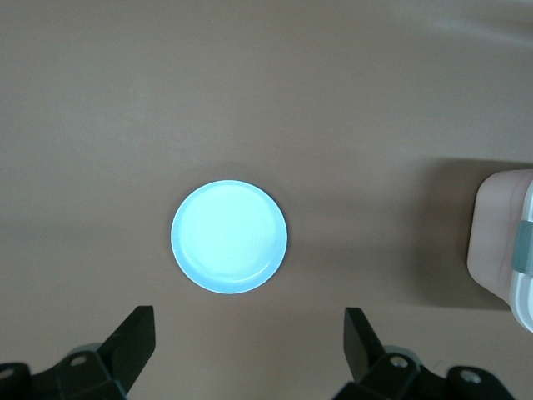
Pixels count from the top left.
Looking through the camera, the white lidded box is about 0.441 m away.
To fit around the blue plate, the fingers should spread 0.187 m.
Along the camera's viewing axis, the blue plate is 0.535 m out.
